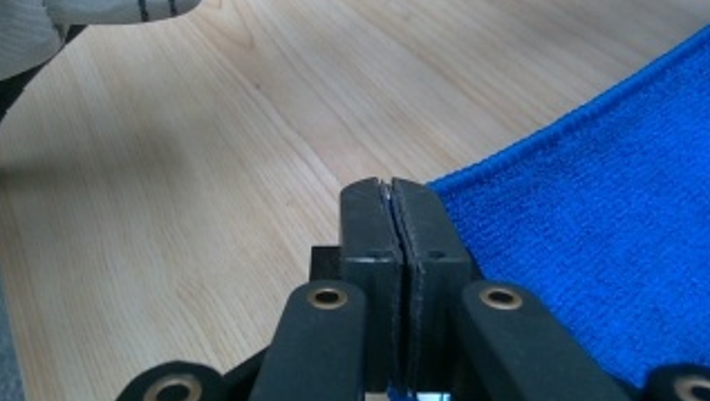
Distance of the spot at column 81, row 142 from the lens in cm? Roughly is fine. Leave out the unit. 20
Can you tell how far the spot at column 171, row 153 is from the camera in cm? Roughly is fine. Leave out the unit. 20
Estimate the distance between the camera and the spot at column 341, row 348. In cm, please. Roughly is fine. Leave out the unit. 6
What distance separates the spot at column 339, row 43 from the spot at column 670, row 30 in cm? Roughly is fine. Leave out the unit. 15
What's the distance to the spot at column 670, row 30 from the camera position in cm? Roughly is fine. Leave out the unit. 22
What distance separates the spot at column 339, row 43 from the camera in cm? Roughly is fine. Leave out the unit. 23
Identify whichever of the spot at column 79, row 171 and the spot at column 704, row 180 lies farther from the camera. spot at column 79, row 171
